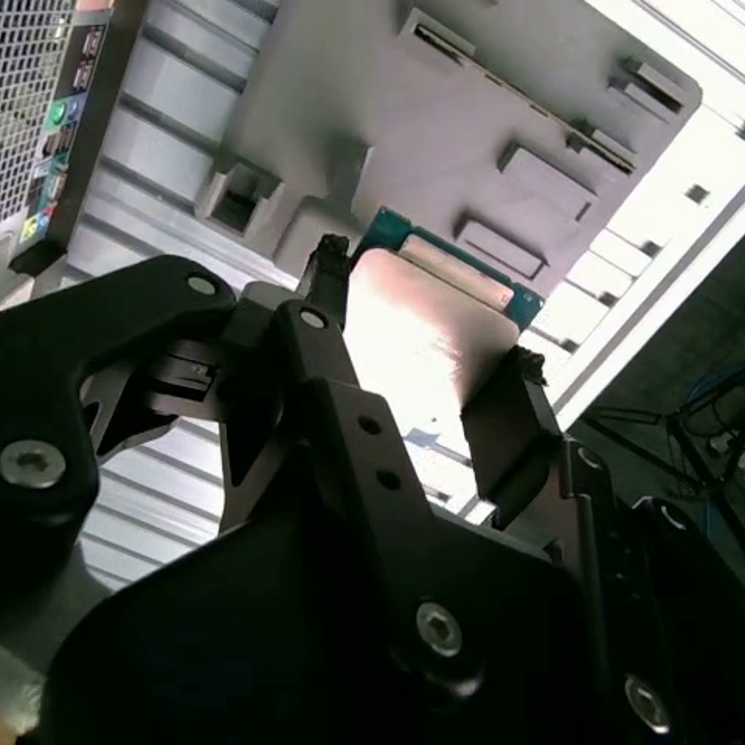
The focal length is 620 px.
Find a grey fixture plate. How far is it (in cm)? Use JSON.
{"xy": [346, 81], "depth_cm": 33.2}
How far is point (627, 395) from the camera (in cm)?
141.9
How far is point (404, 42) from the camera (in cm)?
32.1
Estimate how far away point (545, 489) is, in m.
0.114
